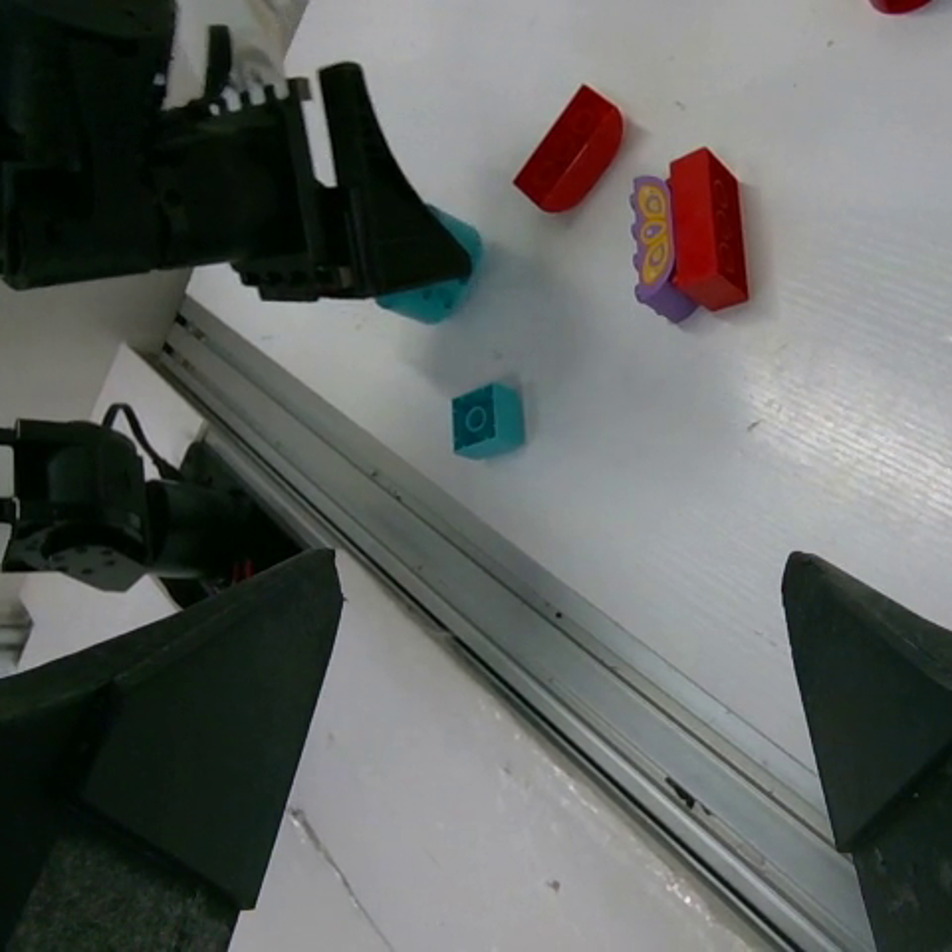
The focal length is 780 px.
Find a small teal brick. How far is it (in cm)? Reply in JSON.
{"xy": [488, 427], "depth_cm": 40.5}
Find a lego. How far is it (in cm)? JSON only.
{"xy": [578, 149], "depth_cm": 40.4}
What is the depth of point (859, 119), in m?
0.334
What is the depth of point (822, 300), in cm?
32.9
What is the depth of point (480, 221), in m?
0.466
